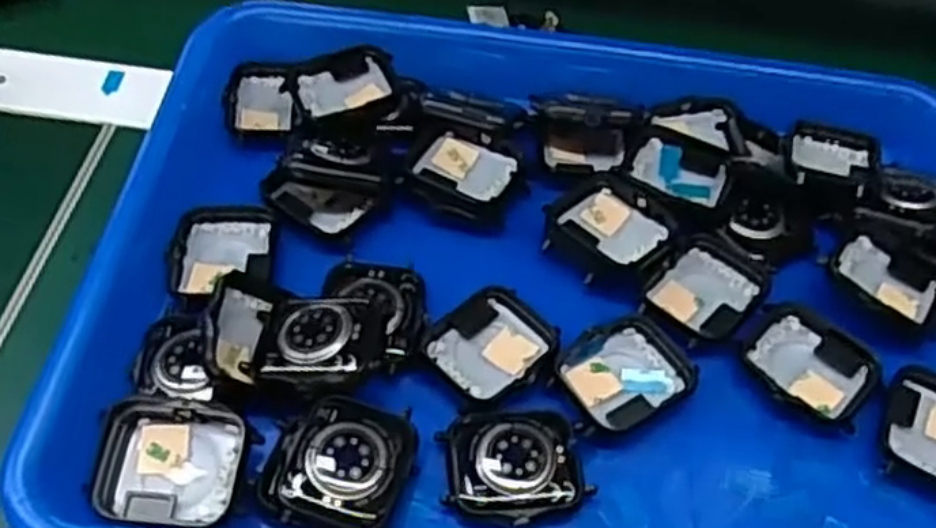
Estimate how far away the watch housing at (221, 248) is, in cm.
34.1
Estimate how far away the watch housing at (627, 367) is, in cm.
32.0
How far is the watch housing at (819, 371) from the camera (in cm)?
32.5
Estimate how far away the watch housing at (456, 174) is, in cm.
36.6
